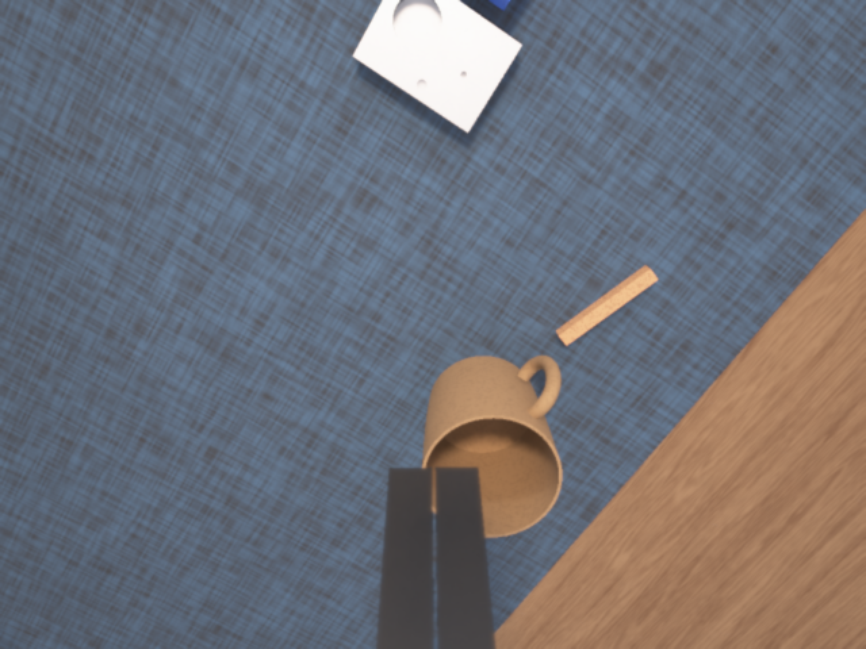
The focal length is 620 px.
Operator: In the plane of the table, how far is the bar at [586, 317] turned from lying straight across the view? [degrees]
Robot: 40
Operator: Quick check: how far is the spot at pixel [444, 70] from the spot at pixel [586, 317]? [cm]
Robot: 19.7
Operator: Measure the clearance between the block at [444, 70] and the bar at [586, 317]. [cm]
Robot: 15.5
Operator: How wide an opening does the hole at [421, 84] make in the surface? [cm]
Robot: 0.7
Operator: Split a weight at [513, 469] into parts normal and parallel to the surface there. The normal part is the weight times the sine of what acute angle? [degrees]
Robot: 2
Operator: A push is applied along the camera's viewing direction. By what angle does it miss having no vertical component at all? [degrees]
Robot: 71
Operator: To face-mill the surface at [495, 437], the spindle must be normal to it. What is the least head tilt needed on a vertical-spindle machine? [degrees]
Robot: 0
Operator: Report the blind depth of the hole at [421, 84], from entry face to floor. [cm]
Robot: 0.4
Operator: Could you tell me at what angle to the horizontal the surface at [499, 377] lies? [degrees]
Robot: 88
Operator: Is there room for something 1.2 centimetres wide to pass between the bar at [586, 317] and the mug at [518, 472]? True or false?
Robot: True
